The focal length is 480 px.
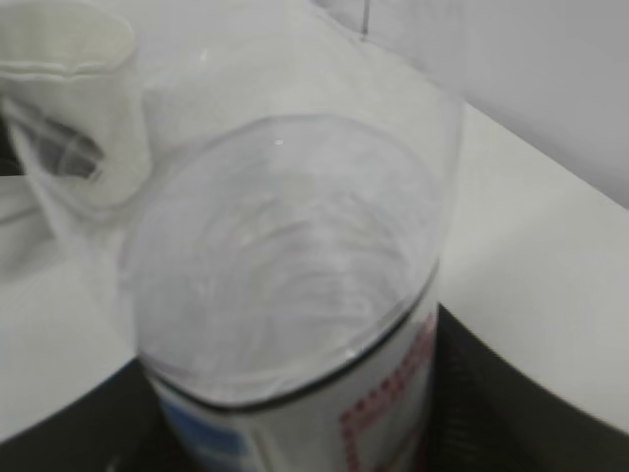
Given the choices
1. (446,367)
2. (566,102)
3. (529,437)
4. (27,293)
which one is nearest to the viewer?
(529,437)

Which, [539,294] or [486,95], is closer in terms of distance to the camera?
[539,294]

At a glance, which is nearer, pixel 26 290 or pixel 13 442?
pixel 13 442

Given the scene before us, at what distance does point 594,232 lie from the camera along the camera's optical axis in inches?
12.08

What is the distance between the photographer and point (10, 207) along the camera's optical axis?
30.5 centimetres

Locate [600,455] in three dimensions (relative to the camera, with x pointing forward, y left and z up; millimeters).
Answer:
(58, -34, -28)

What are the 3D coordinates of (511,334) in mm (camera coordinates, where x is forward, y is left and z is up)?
(252, -101, -60)

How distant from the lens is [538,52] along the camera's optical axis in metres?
0.361

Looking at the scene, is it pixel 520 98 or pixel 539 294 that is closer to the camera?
pixel 539 294

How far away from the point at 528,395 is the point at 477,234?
0.782 ft

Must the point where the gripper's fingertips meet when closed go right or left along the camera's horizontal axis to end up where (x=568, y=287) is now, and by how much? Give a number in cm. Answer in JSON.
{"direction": "right", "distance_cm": 14.3}

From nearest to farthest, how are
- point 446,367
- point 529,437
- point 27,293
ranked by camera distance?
point 529,437
point 446,367
point 27,293

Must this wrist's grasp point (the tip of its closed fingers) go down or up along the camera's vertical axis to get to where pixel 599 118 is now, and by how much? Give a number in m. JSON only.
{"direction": "up", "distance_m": 0.096}

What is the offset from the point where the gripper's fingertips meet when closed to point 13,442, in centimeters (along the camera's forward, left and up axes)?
(-5.7, 3.9, -0.4)

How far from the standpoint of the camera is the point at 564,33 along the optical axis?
0.337 meters

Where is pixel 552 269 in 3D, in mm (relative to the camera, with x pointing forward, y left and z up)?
(283, -137, -30)

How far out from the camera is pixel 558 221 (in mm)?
313

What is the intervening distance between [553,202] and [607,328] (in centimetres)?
9.8

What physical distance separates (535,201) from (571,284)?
70 mm

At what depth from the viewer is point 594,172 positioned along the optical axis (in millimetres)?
360

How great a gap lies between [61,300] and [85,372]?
0.165 feet

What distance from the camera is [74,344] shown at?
0.778 ft

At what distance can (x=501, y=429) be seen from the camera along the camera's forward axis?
0.066m

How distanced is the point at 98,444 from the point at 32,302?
23.0 centimetres

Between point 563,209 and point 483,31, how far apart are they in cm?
16.8

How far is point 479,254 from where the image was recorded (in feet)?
0.955

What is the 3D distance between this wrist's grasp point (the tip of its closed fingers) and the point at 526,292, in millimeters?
191
